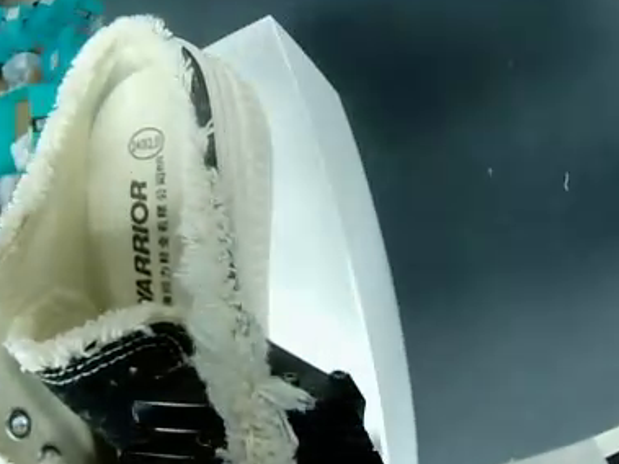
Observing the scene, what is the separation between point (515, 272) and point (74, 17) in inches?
86.69

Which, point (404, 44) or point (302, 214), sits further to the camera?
point (404, 44)

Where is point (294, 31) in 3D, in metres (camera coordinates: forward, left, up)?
(0.308, 0.007, 0.201)

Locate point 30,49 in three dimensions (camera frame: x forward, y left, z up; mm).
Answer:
(1269, 1532, 1053)

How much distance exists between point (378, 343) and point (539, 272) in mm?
181

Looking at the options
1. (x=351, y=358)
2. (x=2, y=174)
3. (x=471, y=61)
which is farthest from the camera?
(x=2, y=174)

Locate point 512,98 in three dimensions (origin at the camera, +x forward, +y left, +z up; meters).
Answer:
(0.248, -0.182, 0.110)

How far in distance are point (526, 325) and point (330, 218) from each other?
0.225 meters

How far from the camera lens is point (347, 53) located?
0.959ft

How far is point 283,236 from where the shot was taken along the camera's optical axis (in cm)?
16.5

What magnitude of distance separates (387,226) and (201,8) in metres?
0.330

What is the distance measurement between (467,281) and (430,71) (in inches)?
7.16

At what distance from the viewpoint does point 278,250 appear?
0.545ft

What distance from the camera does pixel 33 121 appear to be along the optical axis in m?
0.896

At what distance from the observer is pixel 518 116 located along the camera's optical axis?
24.7cm

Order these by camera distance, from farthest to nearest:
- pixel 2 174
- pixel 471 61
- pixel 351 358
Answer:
pixel 2 174, pixel 471 61, pixel 351 358

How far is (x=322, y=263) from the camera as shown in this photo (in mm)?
160

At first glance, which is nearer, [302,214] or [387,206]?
[302,214]

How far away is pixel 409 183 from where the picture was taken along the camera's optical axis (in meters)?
0.283

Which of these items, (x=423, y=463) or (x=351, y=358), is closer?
(x=351, y=358)

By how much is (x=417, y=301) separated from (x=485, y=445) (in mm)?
174

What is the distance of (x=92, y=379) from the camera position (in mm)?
64

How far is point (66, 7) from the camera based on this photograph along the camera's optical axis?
4.121ft
